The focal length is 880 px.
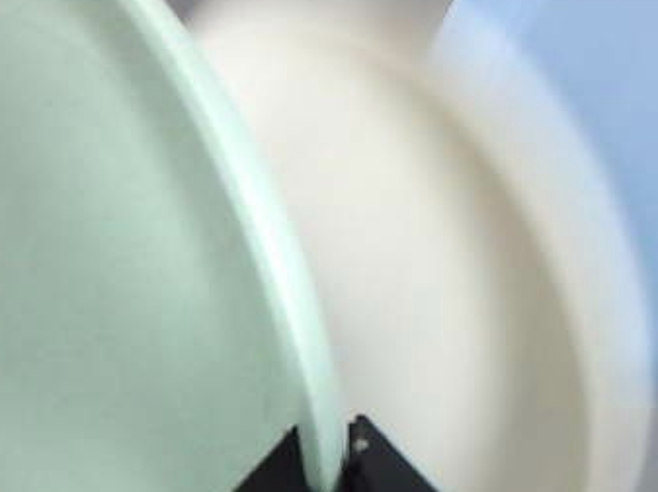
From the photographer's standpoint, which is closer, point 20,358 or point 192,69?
point 192,69

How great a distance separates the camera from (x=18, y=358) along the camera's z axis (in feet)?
0.606

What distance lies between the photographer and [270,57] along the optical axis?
10.87 inches

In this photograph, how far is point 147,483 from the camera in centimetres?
17.2

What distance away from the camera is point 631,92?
362 millimetres

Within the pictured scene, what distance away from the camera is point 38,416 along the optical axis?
0.187 meters

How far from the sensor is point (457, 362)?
277 millimetres

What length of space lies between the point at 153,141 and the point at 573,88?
268 mm

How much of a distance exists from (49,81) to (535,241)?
4.74 inches

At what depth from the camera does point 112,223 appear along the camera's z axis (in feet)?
0.515

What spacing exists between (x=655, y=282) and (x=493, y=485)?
0.143 meters

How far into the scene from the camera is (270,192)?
4.50 inches

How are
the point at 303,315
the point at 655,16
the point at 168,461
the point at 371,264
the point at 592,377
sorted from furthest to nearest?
the point at 655,16
the point at 371,264
the point at 592,377
the point at 168,461
the point at 303,315

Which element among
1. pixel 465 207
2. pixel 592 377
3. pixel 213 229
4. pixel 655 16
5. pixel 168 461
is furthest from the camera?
pixel 655 16

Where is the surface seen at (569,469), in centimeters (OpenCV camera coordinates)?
(6.3, 5.9, 23.3)

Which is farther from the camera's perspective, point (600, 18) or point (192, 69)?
point (600, 18)

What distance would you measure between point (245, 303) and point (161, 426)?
1.54 inches

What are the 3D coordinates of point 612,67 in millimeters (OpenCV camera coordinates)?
(115, -73, 363)

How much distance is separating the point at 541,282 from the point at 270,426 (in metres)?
0.103

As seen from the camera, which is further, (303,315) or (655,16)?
(655,16)

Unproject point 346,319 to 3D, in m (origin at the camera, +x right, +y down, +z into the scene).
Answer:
(0.006, 0.026, 0.310)

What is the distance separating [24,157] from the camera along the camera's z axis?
0.165 m

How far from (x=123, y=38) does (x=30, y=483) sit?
10.5cm
